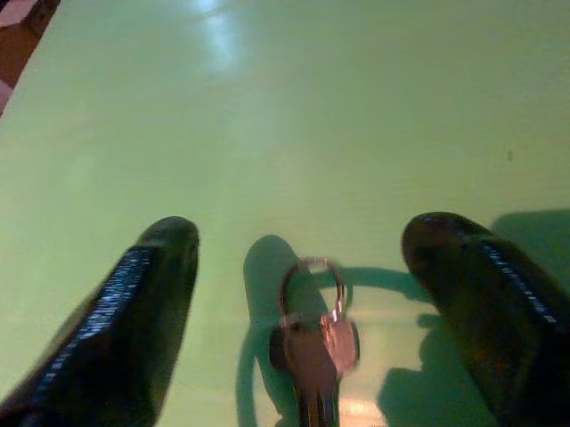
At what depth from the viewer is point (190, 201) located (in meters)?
0.150

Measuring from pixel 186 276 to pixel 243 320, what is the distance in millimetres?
38

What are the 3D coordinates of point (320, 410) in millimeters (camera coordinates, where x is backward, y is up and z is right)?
(-94, -53, 9)

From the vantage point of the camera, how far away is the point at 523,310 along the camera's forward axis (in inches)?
2.47

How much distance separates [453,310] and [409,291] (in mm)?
21

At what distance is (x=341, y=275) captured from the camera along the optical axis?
113 mm

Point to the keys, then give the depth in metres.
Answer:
(311, 342), 0.103 metres

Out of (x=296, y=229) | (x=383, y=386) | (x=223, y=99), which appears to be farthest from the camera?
(x=223, y=99)

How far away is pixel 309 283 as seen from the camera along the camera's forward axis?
0.116 meters

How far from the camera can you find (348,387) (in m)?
0.098

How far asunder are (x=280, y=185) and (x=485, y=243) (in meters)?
0.077

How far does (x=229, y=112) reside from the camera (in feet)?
0.539

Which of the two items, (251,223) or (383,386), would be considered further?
(251,223)

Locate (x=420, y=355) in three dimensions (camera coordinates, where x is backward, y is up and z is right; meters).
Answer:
(-0.096, -0.039, 0.036)

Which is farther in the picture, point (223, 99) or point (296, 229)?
point (223, 99)

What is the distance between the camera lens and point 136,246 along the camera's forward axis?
0.258ft

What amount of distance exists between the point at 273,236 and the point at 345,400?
2.22 inches

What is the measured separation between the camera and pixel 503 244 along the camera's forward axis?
0.246 feet
